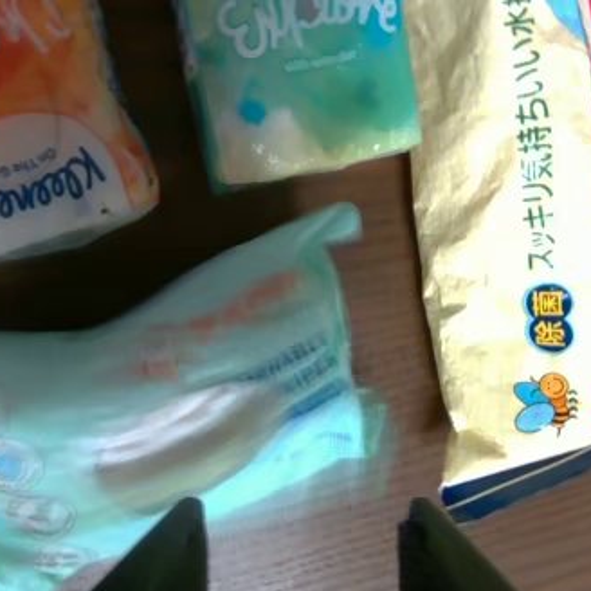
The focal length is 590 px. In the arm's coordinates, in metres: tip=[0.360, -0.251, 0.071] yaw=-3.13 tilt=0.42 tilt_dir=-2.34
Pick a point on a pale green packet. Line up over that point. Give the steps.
Pale green packet: at (63, 429)
Going straight down, the gripper lands at: (241, 446)
Gap right in the picture ~ -0.037 m
Gap up in the picture ~ 0.007 m
Picture right, in the arm's axes = (cos(yaw), sin(yaw)) = (cos(-3.13), sin(-3.13)) = (-1.000, -0.012)
Picture up, in the arm's axes = (-sin(yaw), cos(yaw)) = (0.012, -1.000)
Move = gap right * picture right + gap up * picture up = -0.037 * (-1.000, -0.012) + 0.007 * (0.012, -1.000) = (0.037, -0.007) m
New position = tip + move = (0.360, -0.251) + (0.037, -0.007) = (0.397, -0.258) m
Length of the move = sqrt(0.037**2 + (-0.007)**2) = 0.038 m
Lined up before moving (within 0.02 m)? 0.038 >= 0.02, so no
